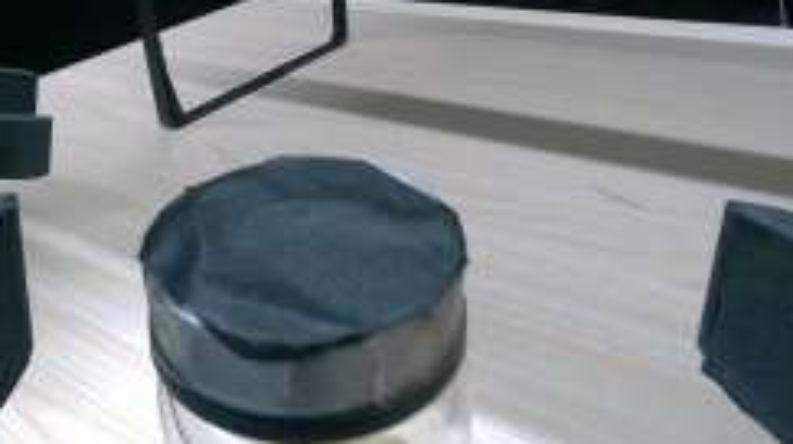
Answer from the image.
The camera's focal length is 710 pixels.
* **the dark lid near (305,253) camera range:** 116 mm
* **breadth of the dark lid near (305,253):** 48 mm
